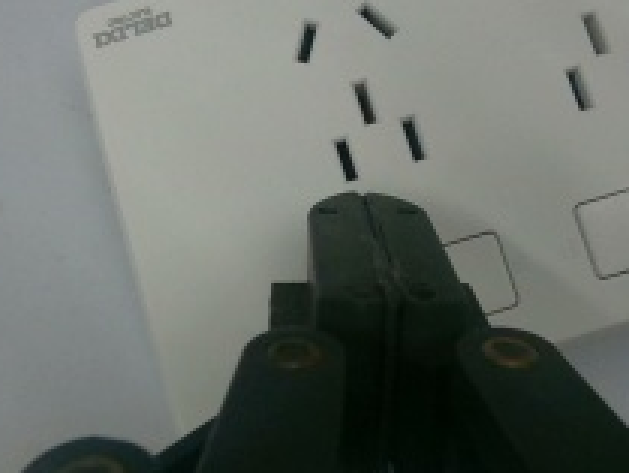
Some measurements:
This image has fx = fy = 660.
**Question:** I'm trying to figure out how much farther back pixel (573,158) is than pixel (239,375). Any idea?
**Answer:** 0.049 metres

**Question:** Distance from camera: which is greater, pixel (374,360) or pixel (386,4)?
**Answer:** pixel (386,4)

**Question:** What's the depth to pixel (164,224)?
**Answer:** 0.119 metres

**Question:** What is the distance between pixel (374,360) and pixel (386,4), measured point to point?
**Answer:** 0.073 metres

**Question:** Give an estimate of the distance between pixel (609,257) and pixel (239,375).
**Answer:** 0.076 metres

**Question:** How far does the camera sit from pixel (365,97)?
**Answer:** 0.121 metres

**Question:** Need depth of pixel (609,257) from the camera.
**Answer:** 0.116 metres

